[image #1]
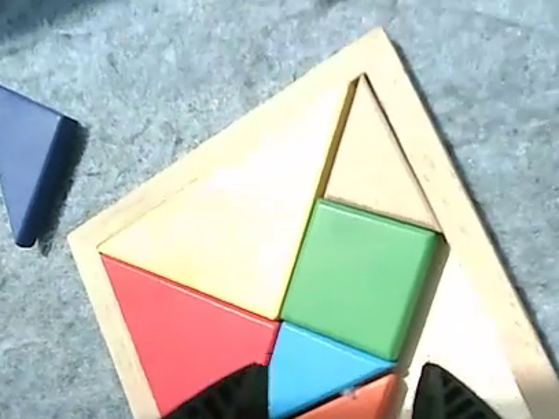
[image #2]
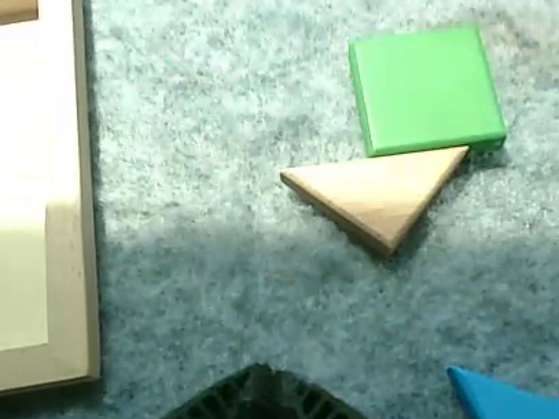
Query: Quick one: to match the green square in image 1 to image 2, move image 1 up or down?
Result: up
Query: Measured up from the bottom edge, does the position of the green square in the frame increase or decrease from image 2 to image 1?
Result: decrease
